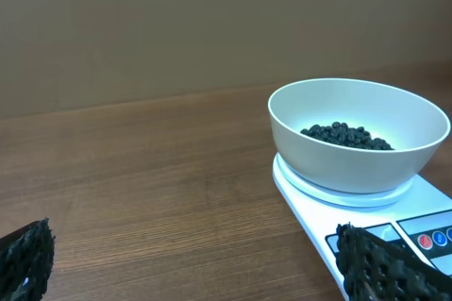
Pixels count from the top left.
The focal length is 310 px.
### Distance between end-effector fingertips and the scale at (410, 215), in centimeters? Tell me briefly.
Something like 27.9 cm.

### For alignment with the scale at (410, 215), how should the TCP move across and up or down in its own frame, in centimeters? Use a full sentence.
It's 19.7 cm right and 12.6 cm down in the gripper's frame.

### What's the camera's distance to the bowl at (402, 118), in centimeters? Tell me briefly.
About 34.0 cm from the camera.

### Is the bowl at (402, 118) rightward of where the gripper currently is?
Yep

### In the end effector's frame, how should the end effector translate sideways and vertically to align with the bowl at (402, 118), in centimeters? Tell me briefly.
Go 22.2 cm right and 6.4 cm down.

